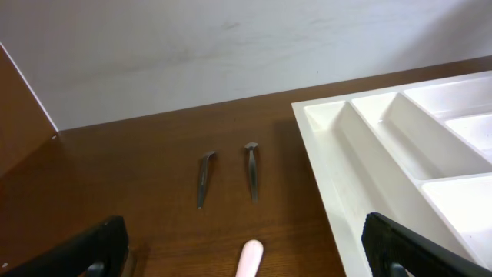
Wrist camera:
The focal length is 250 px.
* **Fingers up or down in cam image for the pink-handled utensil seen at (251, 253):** down
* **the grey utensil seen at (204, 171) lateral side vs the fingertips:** left
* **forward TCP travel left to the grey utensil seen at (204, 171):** 261 millimeters
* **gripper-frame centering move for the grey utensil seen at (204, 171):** left: 68 millimeters, down: 148 millimeters
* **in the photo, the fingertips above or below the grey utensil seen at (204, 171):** below
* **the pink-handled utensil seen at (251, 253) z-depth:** 257 millimeters
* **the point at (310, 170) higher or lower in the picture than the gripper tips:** higher
